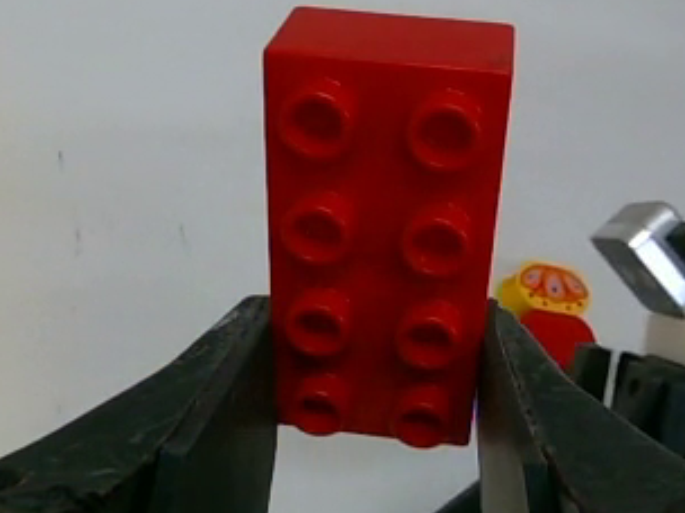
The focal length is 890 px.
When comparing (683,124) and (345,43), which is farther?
(683,124)

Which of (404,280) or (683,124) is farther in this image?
(683,124)

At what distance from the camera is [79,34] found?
0.612m

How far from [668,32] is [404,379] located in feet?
2.864

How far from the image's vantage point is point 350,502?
53.9 cm

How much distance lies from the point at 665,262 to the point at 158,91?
0.406 meters

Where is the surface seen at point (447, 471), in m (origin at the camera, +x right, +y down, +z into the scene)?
(0.068, 0.139, 0.573)

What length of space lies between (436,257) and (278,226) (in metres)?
0.022

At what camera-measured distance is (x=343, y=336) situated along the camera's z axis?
128 millimetres

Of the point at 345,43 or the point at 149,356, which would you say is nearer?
the point at 345,43

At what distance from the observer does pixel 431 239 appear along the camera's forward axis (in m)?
0.119

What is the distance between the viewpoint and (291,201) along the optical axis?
12.0 centimetres

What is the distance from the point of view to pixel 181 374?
0.360 ft

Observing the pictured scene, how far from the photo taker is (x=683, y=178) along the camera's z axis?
2.635 feet

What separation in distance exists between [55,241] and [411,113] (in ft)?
1.531

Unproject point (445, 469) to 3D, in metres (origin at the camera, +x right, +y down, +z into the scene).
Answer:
(0.067, 0.137, 0.573)

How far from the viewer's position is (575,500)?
68mm

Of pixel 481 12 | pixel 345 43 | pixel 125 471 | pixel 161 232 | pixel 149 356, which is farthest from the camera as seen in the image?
pixel 481 12

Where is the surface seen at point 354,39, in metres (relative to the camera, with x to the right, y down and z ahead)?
(0.002, -0.028, 0.113)

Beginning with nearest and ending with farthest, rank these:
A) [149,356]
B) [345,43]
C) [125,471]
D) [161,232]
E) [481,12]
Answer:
[125,471] < [345,43] < [149,356] < [161,232] < [481,12]

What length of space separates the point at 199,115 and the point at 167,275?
0.414ft

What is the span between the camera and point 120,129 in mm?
591

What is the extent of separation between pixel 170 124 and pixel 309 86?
517 millimetres
